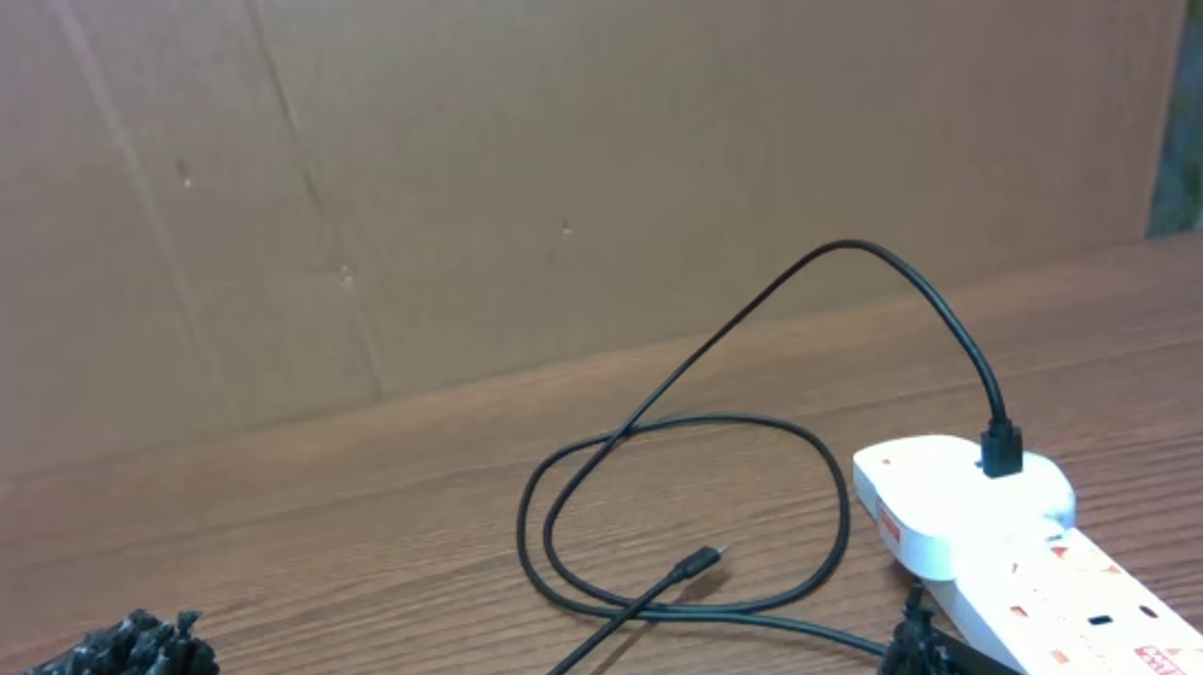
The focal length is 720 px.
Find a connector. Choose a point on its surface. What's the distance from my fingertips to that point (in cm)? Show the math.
Where the fingertips would meet: at (537, 654), depth ~ 9.5 cm
Connector: at (1001, 438), depth ~ 28.1 cm
Ahead = object depth - fingertip depth = 28.1 - 9.5 = 18.6 cm
Right of the fingertips ~ 18.4 cm
Down from the fingertips ~ -1.7 cm
Straight-line distance = sqrt(ahead**2 + right**2 + down**2) = sqrt(18.6**2 + 18.4**2 + (-1.7)**2) = 26.2 cm
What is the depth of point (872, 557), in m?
0.34
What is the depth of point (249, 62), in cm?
54.0
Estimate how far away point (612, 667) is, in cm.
32.2
